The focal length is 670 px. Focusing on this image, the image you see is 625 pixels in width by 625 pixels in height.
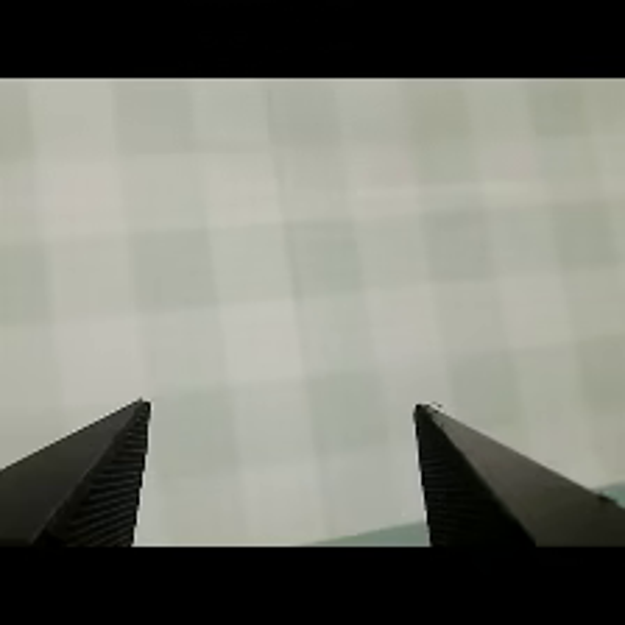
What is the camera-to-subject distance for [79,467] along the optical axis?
0.299 feet

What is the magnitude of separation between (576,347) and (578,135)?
12.6 centimetres

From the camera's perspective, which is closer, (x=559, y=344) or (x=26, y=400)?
(x=26, y=400)

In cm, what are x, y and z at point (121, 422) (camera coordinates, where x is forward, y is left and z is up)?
(10.7, 2.7, -1.6)

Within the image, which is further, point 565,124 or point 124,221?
point 565,124

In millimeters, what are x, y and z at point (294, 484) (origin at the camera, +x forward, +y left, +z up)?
(325, -2, -78)

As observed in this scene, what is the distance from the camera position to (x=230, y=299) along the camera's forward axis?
331 millimetres

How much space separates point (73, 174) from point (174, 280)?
0.07m

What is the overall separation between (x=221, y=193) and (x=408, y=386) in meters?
0.14

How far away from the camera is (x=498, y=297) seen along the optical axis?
1.201 feet

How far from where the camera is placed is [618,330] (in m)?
0.38

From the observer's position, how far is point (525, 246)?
0.38m

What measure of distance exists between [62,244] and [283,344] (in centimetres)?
11.6

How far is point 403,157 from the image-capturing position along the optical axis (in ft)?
1.20

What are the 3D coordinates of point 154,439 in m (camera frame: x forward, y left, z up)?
(0.312, 0.063, -0.054)

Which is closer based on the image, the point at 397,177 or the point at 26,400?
the point at 26,400

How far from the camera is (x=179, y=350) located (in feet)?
1.05

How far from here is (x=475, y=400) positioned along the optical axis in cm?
35.4

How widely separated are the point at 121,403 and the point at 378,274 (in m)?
0.14

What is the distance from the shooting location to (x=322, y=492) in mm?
328

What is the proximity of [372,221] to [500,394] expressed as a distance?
115 mm
